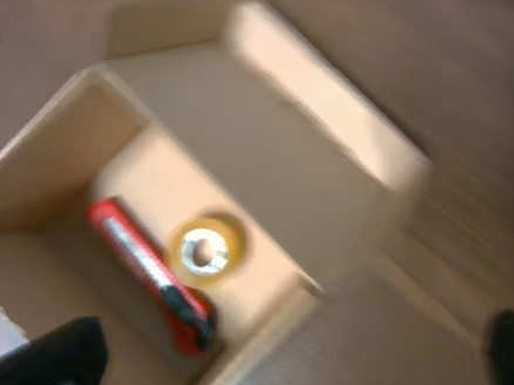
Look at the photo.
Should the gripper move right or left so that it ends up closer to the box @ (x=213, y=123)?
left

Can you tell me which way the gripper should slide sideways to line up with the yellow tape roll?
left

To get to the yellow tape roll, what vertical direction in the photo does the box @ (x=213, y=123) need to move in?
down

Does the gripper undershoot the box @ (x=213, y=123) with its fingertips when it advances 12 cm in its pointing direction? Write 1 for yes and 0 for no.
1

